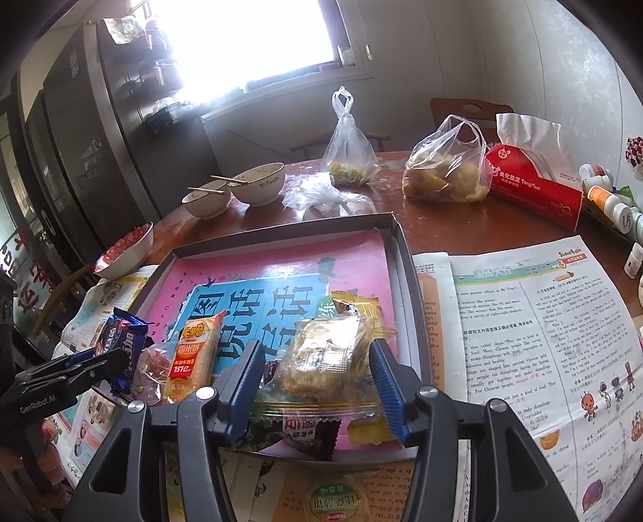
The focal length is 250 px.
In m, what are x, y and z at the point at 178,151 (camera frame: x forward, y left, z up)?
(0.888, 0.648, 0.596)

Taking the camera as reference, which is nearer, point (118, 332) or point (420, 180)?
point (118, 332)

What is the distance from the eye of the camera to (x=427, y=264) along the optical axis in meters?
0.230

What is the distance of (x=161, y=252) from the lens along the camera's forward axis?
0.420 meters

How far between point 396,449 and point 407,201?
1.086ft

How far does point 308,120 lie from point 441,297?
3.905ft

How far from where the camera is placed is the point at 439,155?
0.300 meters

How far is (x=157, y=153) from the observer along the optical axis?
76.7 cm

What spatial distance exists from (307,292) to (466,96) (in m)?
1.333

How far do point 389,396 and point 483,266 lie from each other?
20.4 centimetres

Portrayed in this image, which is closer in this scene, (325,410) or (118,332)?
(325,410)

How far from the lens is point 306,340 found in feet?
0.417

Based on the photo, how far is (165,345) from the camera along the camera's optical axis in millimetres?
185

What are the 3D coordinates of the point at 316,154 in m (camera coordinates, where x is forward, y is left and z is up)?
(1.151, 0.012, 0.649)

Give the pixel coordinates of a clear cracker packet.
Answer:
(321, 357)

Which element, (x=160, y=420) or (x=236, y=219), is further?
(x=236, y=219)

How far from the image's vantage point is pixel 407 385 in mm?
80

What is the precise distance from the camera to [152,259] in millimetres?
407
